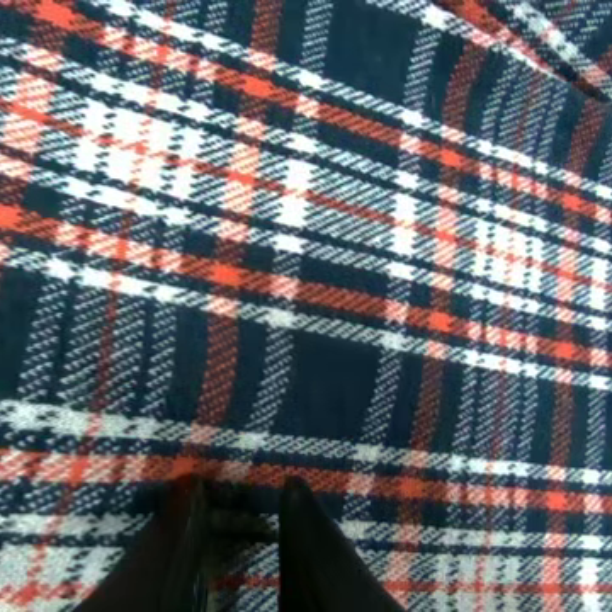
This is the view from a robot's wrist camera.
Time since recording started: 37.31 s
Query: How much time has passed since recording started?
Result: 37.31 s
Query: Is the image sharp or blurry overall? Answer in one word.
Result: Blurry
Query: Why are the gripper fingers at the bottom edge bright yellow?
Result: They aren't yellow; they're dark.
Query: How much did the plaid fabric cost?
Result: Can't tell from the photo.
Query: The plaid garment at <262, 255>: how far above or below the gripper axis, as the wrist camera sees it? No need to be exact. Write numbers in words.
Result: up: six centimetres
